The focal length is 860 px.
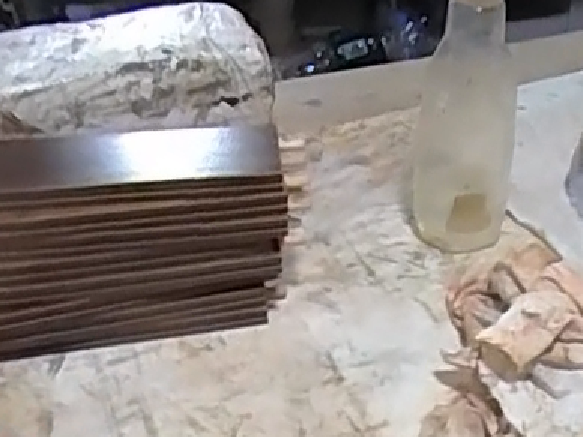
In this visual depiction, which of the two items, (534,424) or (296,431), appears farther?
(296,431)

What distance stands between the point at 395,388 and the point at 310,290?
4.71 inches

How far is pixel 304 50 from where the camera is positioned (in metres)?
2.060

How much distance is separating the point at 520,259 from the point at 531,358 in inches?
3.35

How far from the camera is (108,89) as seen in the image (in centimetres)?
77.6

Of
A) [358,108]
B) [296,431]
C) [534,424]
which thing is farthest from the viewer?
[358,108]

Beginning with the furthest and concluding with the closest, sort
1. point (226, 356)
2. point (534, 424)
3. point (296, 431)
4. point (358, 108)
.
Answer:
point (358, 108)
point (226, 356)
point (296, 431)
point (534, 424)

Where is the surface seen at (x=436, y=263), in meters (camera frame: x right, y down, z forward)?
(0.114, 0.036, 0.666)

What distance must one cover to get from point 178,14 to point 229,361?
399mm

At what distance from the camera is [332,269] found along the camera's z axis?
2.211ft

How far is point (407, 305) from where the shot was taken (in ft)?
2.083

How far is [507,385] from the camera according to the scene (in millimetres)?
500

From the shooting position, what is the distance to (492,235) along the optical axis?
0.684 metres

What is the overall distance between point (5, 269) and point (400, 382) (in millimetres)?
264

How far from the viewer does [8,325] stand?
594 mm

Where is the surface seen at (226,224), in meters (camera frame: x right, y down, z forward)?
(-0.042, 0.004, 0.579)

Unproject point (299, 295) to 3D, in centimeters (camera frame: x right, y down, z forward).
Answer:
(0.7, 5.8, 64.9)

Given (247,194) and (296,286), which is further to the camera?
(296,286)

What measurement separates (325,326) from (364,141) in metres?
0.267

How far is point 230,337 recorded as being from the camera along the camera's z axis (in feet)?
2.024

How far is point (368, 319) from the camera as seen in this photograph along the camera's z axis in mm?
625

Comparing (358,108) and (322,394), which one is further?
(358,108)
